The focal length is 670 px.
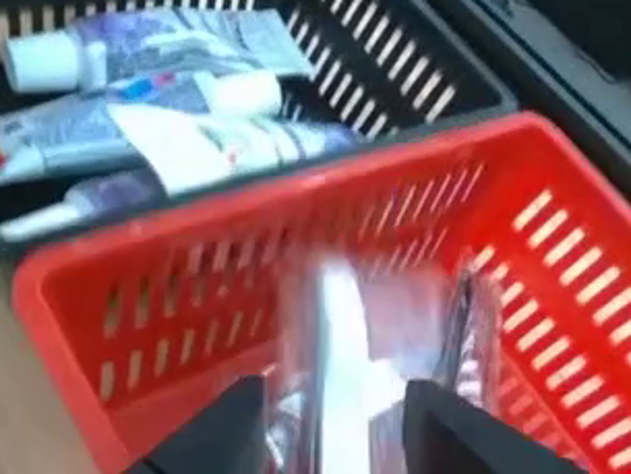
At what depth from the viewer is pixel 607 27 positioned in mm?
2134

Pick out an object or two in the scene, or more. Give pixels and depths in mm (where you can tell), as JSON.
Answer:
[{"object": "red basket", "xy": [603, 357], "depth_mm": 190}, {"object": "silvery packet", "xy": [334, 375]}]

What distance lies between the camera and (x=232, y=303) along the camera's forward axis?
0.513 feet

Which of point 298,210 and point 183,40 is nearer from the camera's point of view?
point 298,210

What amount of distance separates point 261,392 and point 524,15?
7.672 ft

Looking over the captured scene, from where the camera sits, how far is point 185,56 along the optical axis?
215 mm

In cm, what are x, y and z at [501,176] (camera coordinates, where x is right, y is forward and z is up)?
(5.3, 19.6, 1.7)

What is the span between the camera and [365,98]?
23.4 cm

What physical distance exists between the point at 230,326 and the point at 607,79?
2268 mm

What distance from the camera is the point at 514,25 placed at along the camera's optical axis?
313 millimetres

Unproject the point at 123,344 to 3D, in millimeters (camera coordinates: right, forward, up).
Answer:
(-41, 139, -23)

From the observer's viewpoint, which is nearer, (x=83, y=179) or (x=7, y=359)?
(x=7, y=359)

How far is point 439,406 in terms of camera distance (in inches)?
3.65

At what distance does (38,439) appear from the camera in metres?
0.15

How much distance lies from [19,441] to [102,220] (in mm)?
60

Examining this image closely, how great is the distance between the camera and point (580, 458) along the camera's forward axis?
0.19 metres

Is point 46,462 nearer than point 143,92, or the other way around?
point 46,462
